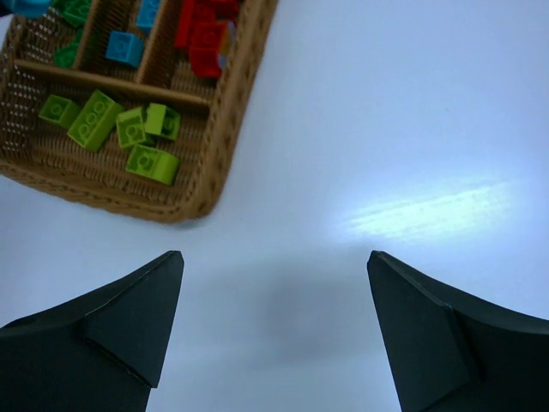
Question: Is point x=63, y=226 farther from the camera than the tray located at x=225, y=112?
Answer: yes

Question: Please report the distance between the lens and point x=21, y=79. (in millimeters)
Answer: 396 millimeters

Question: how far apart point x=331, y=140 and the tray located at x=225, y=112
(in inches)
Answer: 4.4 inches

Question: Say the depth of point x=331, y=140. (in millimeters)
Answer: 348 millimeters

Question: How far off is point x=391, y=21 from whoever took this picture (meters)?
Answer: 0.346 meters

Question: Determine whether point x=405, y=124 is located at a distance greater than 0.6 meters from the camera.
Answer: no

